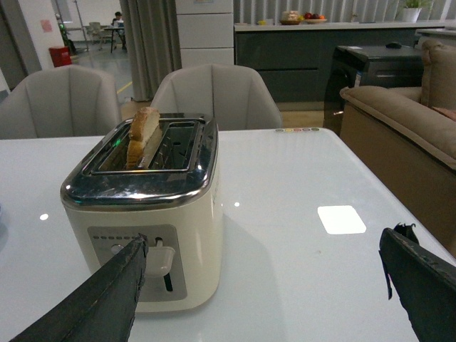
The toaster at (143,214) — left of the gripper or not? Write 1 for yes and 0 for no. 1
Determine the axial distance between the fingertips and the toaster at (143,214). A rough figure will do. 5 inches
